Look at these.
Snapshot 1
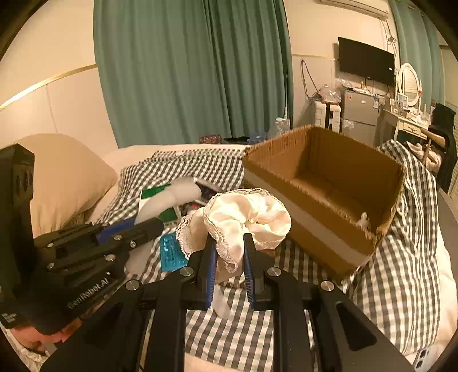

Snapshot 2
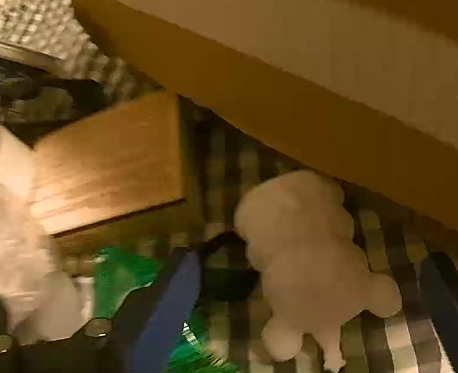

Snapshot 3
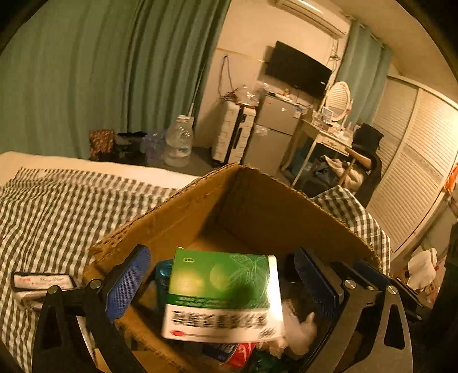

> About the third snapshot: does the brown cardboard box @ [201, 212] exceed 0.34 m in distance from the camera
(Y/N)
N.
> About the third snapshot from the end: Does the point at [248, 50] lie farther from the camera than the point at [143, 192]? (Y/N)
Y.
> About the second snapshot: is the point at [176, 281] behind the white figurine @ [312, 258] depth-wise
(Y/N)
N.
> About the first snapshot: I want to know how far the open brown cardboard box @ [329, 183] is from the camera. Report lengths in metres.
0.42 m.
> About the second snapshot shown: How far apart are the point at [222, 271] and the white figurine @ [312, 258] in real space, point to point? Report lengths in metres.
0.05 m.
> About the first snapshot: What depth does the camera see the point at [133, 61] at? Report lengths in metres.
0.82 m.
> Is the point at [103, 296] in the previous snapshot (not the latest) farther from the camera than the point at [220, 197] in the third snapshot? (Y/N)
N.
